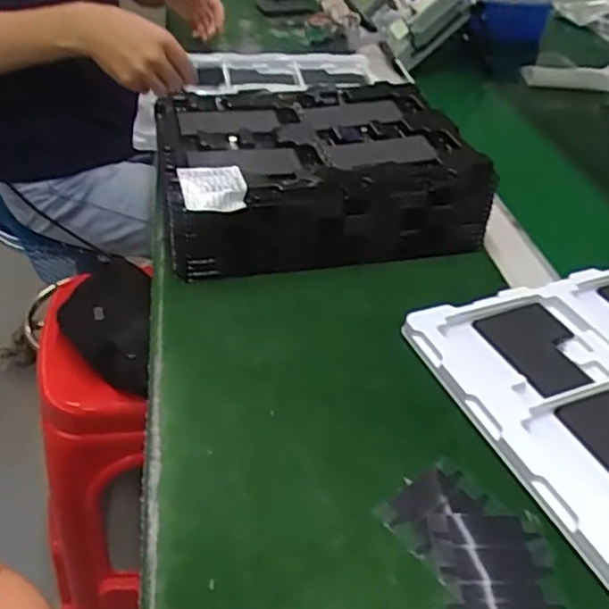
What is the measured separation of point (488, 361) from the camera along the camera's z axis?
0.470 m

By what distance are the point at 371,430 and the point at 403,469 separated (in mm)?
35

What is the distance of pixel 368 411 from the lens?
441 mm

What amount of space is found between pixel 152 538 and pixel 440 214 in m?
0.360

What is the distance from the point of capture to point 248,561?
352mm

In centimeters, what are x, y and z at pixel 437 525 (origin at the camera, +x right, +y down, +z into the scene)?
(7.7, 12.8, 37.3)

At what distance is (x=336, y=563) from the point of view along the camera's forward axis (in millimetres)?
352

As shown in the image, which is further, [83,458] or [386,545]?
[83,458]

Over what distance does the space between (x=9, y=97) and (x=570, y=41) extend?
1.037 m

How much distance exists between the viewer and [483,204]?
56.5 centimetres

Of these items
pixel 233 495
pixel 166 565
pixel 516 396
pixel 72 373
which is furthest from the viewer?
pixel 72 373

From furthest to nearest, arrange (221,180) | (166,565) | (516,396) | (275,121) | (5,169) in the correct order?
1. (5,169)
2. (275,121)
3. (221,180)
4. (516,396)
5. (166,565)

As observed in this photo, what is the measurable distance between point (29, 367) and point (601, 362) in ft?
4.069

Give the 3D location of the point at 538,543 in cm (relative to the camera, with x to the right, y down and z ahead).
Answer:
(13.3, 13.6, 36.8)

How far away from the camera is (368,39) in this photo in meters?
1.090

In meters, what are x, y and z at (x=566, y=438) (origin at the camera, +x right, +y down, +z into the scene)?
(0.171, 0.088, 0.422)

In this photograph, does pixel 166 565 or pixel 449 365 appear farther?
pixel 449 365

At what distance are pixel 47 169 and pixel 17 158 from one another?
47 mm

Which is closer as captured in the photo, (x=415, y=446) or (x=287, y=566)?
(x=287, y=566)

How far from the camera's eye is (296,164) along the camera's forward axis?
0.565m

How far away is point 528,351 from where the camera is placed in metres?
0.476

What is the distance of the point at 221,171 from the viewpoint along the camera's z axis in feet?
1.719

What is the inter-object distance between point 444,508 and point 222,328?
21.3 centimetres
